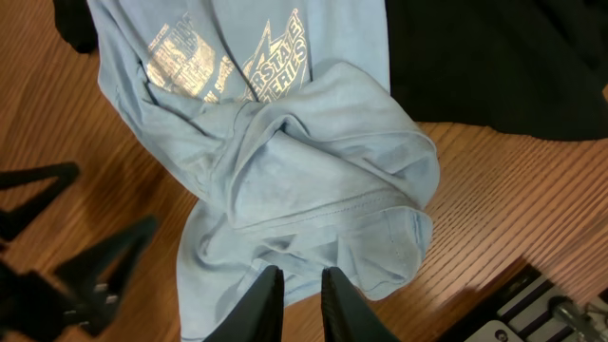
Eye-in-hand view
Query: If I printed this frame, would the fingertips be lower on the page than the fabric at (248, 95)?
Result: Yes.
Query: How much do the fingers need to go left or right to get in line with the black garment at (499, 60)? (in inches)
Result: 5.8 in right.
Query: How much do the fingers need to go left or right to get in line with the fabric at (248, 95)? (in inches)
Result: 1.9 in left.
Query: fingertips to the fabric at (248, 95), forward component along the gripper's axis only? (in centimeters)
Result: About 20.7 cm.
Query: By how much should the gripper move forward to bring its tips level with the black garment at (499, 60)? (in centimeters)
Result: About 17.2 cm.
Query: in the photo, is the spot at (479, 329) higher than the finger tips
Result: No.
